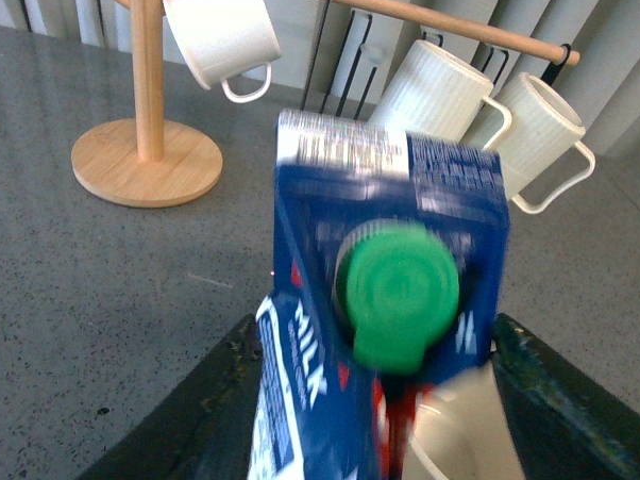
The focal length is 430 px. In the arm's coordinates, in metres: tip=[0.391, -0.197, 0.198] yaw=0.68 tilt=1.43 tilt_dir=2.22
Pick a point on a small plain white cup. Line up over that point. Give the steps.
Small plain white cup: pixel (220, 28)
Going straight down, the gripper lands at: (368, 320)
Error right in the image ~ -0.088 m
Error up in the image ~ 0.256 m
Image right, in the arm's axes = (cos(yaw), sin(yaw)) = (cos(0.68), sin(0.68)) = (0.778, 0.629)
Image up, in the arm's axes = (-sin(yaw), cos(yaw)) = (-0.629, 0.778)
Move = error right * image right + error up * image up = -0.088 * (0.778, 0.629) + 0.256 * (-0.629, 0.778) = (-0.229, 0.144) m
New position = tip + move = (0.391, -0.197) + (-0.229, 0.144) = (0.162, -0.053) m
Length of the move = sqrt((-0.229)**2 + 0.144**2) = 0.271 m
Lined up before the move (within 0.02 m)? 0.271 >= 0.02, so no
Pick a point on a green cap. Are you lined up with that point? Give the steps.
Green cap: pixel (397, 288)
Going straight down, the gripper lands at: (368, 320)
Error right in the image ~ 0.001 m
Error up in the image ~ -0.002 m
Image right, in the arm's axes = (cos(yaw), sin(yaw)) = (cos(0.68), sin(0.68)) = (0.778, 0.629)
Image up, in the arm's axes = (-sin(yaw), cos(yaw)) = (-0.629, 0.778)
Move = error right * image right + error up * image up = 0.001 * (0.778, 0.629) + (-0.002) * (-0.629, 0.778) = (0.002, -0.001) m
New position = tip + move = (0.391, -0.197) + (0.002, -0.001) = (0.393, -0.198) m
Length of the move = sqrt(0.002**2 + (-0.001)**2) = 0.002 m
Lined up (within 0.02 m)? 0.002 < 0.02, so yes
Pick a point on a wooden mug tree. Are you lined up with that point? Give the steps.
Wooden mug tree: pixel (149, 128)
Going straight down, the gripper lands at: (368, 320)
Error right in the image ~ -0.139 m
Error up in the image ~ 0.273 m
Image right, in the arm's axes = (cos(yaw), sin(yaw)) = (cos(0.68), sin(0.68)) = (0.778, 0.629)
Image up, in the arm's axes = (-sin(yaw), cos(yaw)) = (-0.629, 0.778)
Move = error right * image right + error up * image up = -0.139 * (0.778, 0.629) + 0.273 * (-0.629, 0.778) = (-0.280, 0.125) m
New position = tip + move = (0.391, -0.197) + (-0.280, 0.125) = (0.111, -0.072) m
Length of the move = sqrt((-0.280)**2 + 0.125**2) = 0.307 m
Lined up (within 0.02 m)? 0.307 >= 0.02, so no
